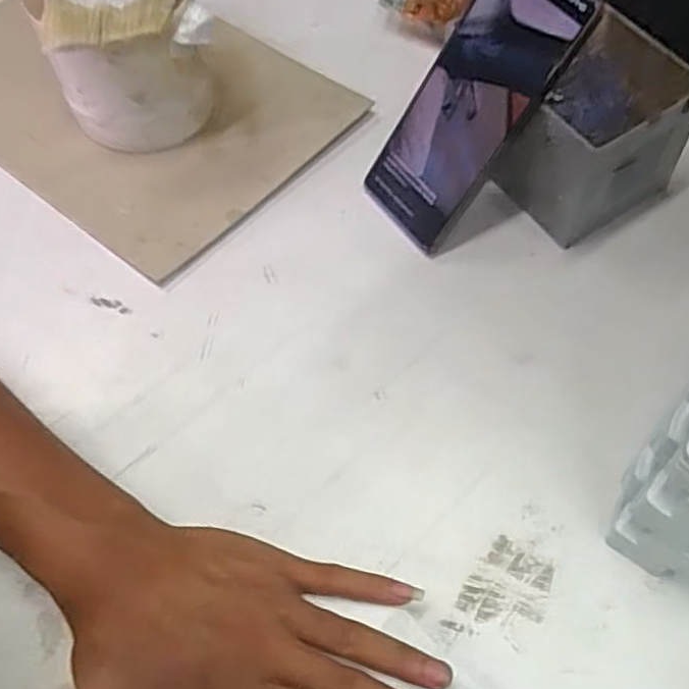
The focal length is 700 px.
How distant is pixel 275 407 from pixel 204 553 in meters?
0.11

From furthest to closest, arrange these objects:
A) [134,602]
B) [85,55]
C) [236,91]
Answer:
1. [236,91]
2. [85,55]
3. [134,602]

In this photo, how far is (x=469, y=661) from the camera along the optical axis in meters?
0.32

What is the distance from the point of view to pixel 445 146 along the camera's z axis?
0.46 m

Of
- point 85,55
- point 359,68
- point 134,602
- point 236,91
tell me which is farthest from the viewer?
point 359,68

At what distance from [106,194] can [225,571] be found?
0.30 m

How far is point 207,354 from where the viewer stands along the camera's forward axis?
436mm

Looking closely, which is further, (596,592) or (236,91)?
(236,91)

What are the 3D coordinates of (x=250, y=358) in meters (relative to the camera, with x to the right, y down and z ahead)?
(-0.056, 0.010, 0.431)

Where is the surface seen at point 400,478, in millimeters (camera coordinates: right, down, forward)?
(31, 75, 378)

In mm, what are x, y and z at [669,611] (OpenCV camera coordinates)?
(166, 136, 333)

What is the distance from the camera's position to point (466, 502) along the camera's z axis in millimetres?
369

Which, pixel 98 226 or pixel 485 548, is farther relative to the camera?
pixel 98 226

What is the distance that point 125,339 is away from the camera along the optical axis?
0.44m

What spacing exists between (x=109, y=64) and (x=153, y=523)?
29.1 centimetres

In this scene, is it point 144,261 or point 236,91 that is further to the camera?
point 236,91

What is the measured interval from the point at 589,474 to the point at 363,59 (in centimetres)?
40.7

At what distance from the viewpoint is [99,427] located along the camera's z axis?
411 mm

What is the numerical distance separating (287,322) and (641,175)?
0.774ft

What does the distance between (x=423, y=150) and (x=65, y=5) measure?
230mm

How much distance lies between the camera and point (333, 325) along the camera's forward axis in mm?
443

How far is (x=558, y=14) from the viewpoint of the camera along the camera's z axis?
40.4cm

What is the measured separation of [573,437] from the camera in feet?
1.29
